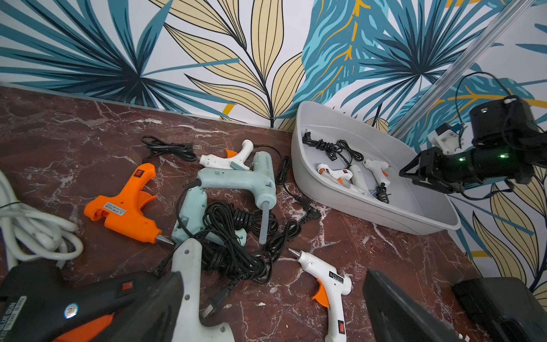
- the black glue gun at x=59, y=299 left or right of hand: left
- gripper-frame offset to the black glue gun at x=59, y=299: left 21.7 cm, then down 10.8 cm, then forward 5.5 cm
